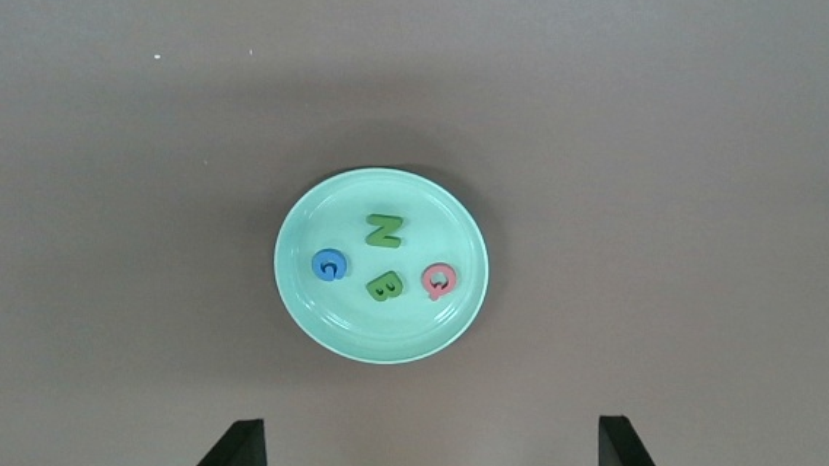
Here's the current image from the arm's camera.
how far is the green N-shaped letter at x=386, y=223 from the green plate at x=380, y=255 in real life
I need it in centimetres.
=> 3.5 centimeters.
Not the length, the width: how wide is the green plate in centimetres?
=> 19.8 centimeters.
I want to know how far the green N-shaped letter at x=386, y=223 is from the camera. I need it in centimetres.
=> 52.9 centimeters.
